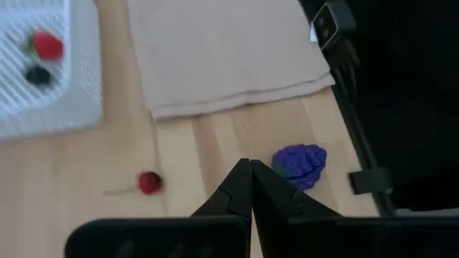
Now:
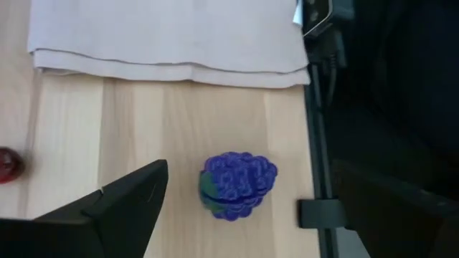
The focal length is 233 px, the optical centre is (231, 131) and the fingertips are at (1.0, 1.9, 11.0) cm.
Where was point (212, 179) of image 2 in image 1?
[282, 165]
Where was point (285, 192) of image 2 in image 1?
[337, 169]
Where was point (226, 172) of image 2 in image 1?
[291, 158]
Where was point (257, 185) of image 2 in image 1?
[314, 164]
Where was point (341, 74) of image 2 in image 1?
[357, 70]
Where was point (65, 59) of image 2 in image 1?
[168, 109]
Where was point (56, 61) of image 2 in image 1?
[164, 111]
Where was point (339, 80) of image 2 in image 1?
[358, 75]
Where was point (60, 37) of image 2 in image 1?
[162, 96]
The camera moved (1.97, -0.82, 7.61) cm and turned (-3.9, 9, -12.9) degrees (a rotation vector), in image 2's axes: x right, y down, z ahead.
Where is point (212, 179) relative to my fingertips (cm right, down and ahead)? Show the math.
Match in image 1: (282, 165)
Lens distortion: small
With the camera's turn undone = (282, 165) rotated by (3.9, -9, 12.9) degrees = (238, 155)
Disparity in x = 238 − 212 = 26 px
Pixels from centre = 238 − 231 = 7 px
Depth = (focal length × move right − pixels from centre × move ahead) / disparity = (233 × 1.97 − 7 × 7.61) / 26 = (459.01 − 53.27) / 26 = 405.74 / 26 = 15.6 cm
Right of the camera = (x − centre x) × depth / focal length = (212 − 231) × 15.6 / 233 = -1.3 cm
Down from the camera = (y − centre y) × depth / focal length = (179 − 131) × 15.6 / 233 = 3.2 cm
From the fingertips = (right, down, depth) − fingertips = (-1.3, 3.2, 15.6) − (1.0, 1.9, 11.0) = (-2.3, 1.3, 4.6) cm
Is that point where the fingertips would close? no
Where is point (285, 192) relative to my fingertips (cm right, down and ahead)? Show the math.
Match in image 1: (337, 169)
Lens distortion: small
With the camera's turn undone = (337, 169) rotated by (3.9, -9, 12.9) degrees = (286, 169)
Disparity in y = 169 − 192 = -23 px
Pixels from centre = 169 − 131 = 38 px
Depth = (focal length × move down − pixels from centre × move ahead) / disparity = (233 × (-0.82) − 38 × 7.61) / (-23) = (-191.06 − 289.18) / (-23) = -480.24 / (-23) = 20.9 cm
Right of the camera = (x − centre x) × depth / focal length = (285 − 231) × 20.9 / 233 = 4.8 cm
Down from the camera = (y − centre y) × depth / focal length = (192 − 131) × 20.9 / 233 = 5.5 cm
From the fingertips = (right, down, depth) − fingertips = (4.8, 5.5, 20.9) − (1.0, 1.9, 11.0) = (3.8, 3.6, 9.9) cm
Is that point where the fingertips would close? no
